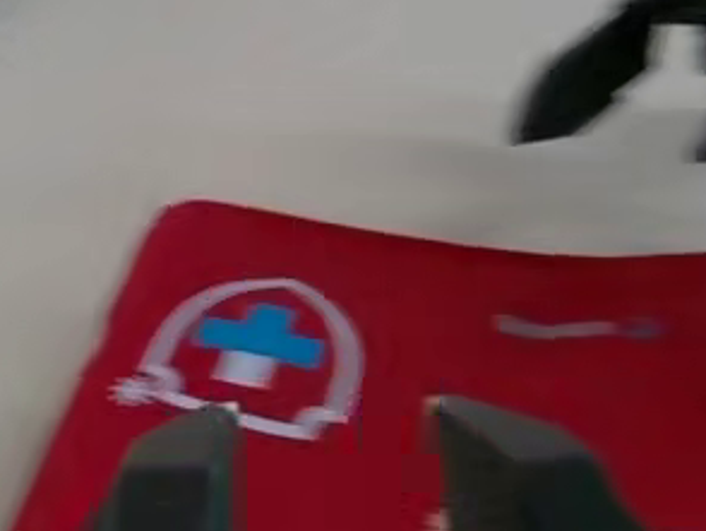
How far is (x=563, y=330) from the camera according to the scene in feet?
0.91

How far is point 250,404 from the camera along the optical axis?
24.7cm

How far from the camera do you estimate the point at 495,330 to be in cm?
27.6

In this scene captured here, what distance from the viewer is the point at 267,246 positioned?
0.30 metres

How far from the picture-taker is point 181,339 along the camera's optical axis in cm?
26.7

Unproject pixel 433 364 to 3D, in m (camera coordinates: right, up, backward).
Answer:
(0.022, -0.028, -0.264)

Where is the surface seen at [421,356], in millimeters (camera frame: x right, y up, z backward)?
(19, -26, -267)

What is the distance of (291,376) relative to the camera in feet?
0.84

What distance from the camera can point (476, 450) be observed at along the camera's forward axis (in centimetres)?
8.5

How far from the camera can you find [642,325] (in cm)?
27.7

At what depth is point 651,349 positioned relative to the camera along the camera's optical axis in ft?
0.89

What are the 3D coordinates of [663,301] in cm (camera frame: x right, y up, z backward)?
(9.0, -1.1, -28.4)
